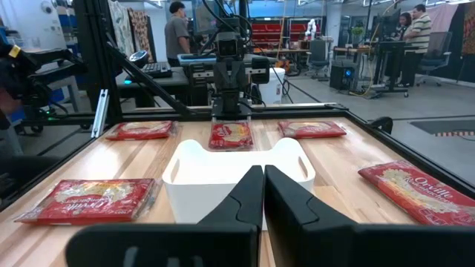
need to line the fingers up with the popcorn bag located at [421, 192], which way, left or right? right
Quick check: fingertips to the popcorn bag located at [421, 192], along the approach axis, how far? around 21.8 centimeters
